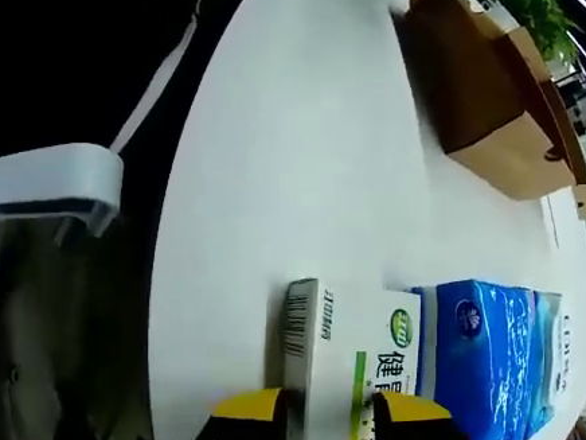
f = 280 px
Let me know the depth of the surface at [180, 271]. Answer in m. Along the camera's viewing axis, the surface at [180, 271] is 0.12 metres out.
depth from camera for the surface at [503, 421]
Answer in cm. The surface at [503, 421] sits 10 centimetres from the camera.
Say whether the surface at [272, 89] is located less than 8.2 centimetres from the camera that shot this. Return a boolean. false
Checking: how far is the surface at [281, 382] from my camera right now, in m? The camera sees the surface at [281, 382] at a depth of 0.12 metres.
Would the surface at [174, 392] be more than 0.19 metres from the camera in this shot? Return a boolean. false
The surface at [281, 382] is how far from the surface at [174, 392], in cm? The real-world distance between the surface at [174, 392] and the surface at [281, 382] is approximately 5 centimetres.
